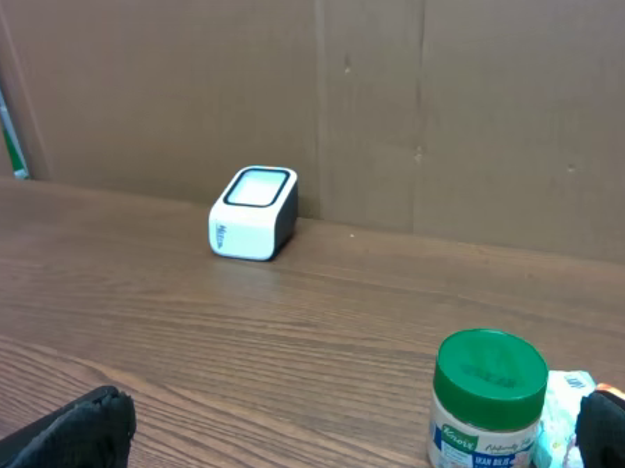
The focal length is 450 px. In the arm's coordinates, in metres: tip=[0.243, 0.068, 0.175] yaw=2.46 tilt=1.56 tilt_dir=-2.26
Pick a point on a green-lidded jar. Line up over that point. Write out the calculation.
Green-lidded jar: pixel (490, 375)
Going straight down, the gripper lands: below the picture
Gap right in the picture ≈ 0.073 m
Gap up in the picture ≈ 0.130 m
Picture right, in the arm's axes = (cos(yaw), sin(yaw)) = (cos(2.46), sin(2.46)) = (-0.777, 0.630)
Picture up, in the arm's axes = (-sin(yaw), cos(yaw)) = (-0.630, -0.777)
Move = gap right × picture right + gap up × picture up = 0.073 × (-0.777, 0.630) + 0.130 × (-0.630, -0.777) = (-0.139, -0.055) m
New position = tip + move = (0.243, 0.068) + (-0.139, -0.055) = (0.104, 0.013) m
Distance to move = √((-0.139)² + (-0.055)²) = 0.149 m
Lined up before moving (within 0.02 m)? 0.149 ≥ 0.02, so no
